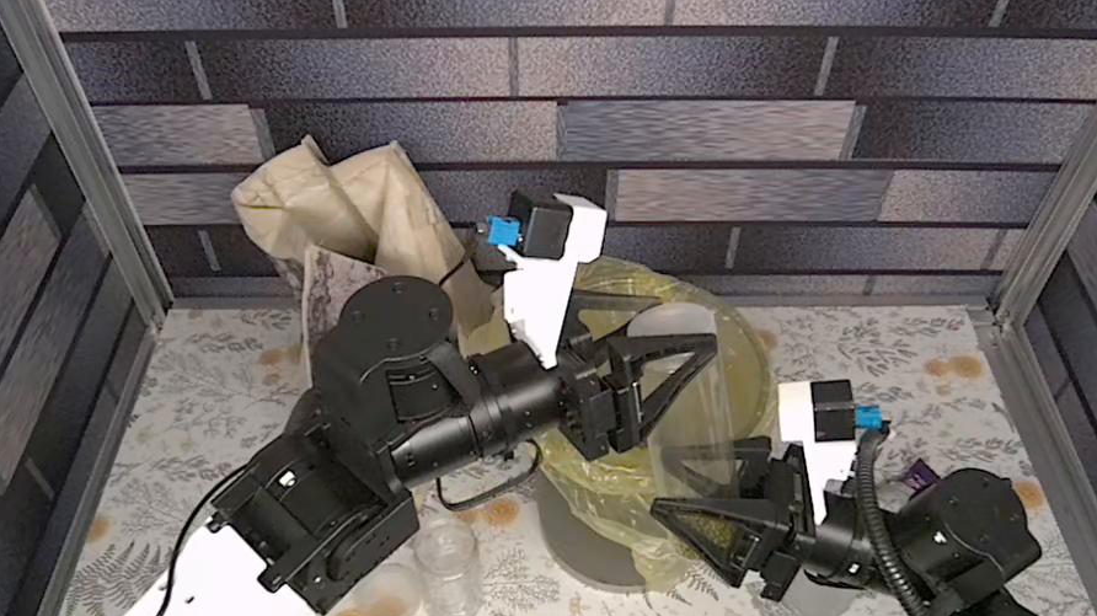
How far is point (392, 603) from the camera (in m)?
0.955
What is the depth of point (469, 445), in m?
0.499
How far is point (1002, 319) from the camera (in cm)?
125.8
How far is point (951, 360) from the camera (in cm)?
117.1
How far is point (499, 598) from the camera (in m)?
0.958
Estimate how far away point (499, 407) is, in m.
0.500
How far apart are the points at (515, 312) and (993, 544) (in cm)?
31.5
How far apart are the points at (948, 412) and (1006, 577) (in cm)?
65.1
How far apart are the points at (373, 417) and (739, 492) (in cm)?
29.8
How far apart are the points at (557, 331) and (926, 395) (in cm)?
80.6
